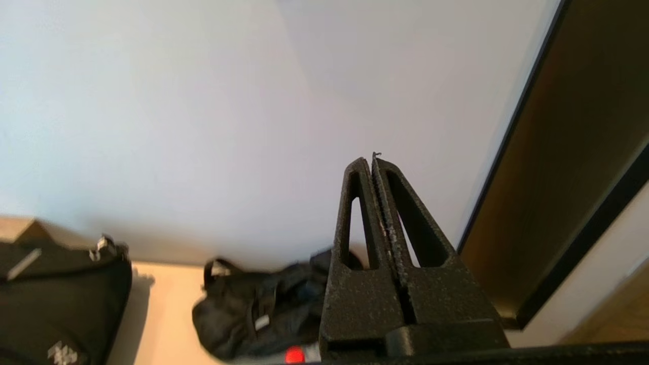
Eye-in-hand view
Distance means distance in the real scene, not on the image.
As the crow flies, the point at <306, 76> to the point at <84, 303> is 63.6 cm.
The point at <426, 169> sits 66.4 cm from the camera.
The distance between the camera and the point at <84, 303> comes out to 66.5 cm.
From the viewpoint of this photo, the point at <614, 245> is 74.4 cm away.
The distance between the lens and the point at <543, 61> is 50.3 cm.
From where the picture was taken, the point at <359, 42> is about 52.3 cm away.
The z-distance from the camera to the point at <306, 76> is 56.6 cm.
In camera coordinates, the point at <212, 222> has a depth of 82.4 cm.
